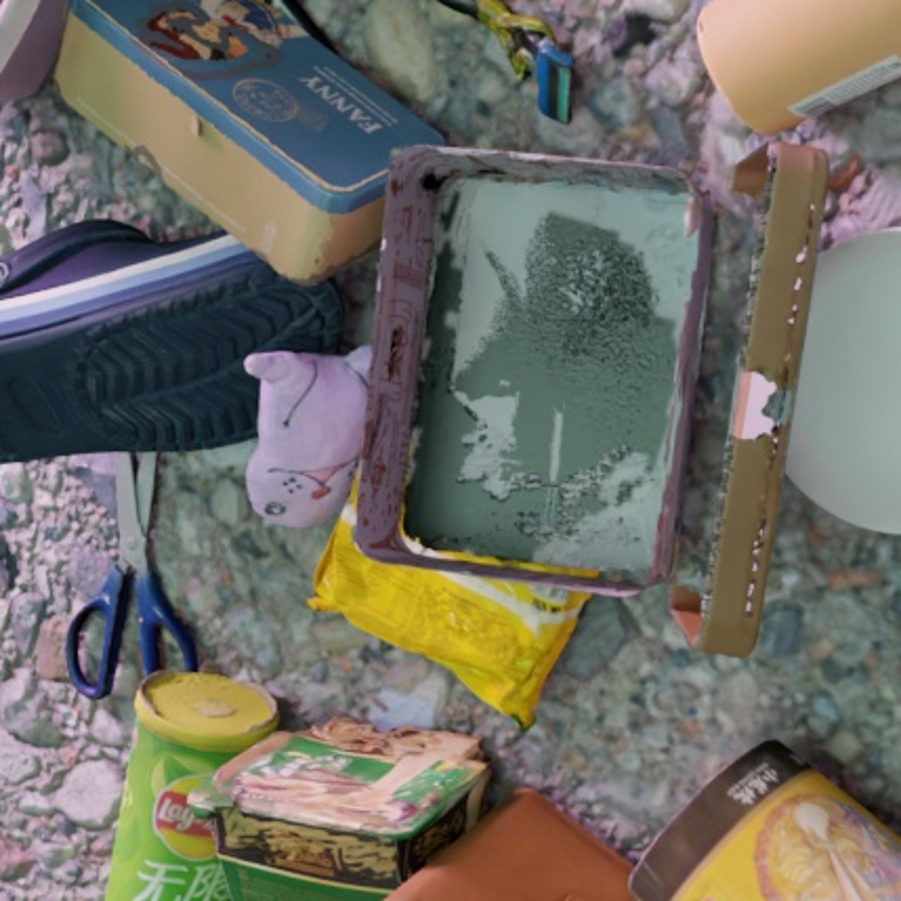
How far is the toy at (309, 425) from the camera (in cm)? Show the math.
Endpoints: (307, 353), (307, 527)
True span ≈ 8.1 cm
Span in pixels = 527 − 353 = 174 px
Focal length ≈ 1930 px
Distance from the camera = focal length × true span ÷ span in pixels = 1930 × 8.1 ÷ 174 = 89.8 cm
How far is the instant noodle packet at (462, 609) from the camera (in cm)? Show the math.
Endpoints: (321, 553), (558, 661)
True span ≈ 12.0 cm
Span in pixels = √((558 − 321)² + (661 − 553)²) = 260 px
Distance from the camera = focal length × true span ÷ span in pixels = 1930 × 12.0 ÷ 260 = 89.1 cm
